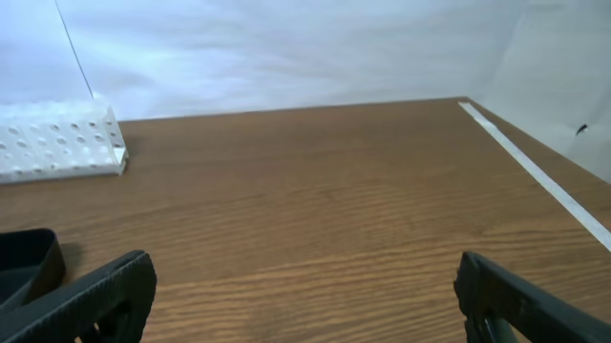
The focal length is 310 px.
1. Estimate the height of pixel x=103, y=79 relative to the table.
about 7.8 cm
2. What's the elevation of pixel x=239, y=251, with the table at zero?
about 0.0 cm
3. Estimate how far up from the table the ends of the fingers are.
about 19.2 cm
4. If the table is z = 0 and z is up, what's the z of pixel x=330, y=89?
about 3.7 cm
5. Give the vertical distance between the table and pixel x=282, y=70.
about 8.1 cm
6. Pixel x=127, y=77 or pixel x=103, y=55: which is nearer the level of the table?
pixel x=127, y=77
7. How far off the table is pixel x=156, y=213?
about 0.0 cm
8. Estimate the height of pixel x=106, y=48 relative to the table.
about 12.8 cm
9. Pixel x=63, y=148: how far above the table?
about 4.9 cm
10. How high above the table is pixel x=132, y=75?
about 8.4 cm
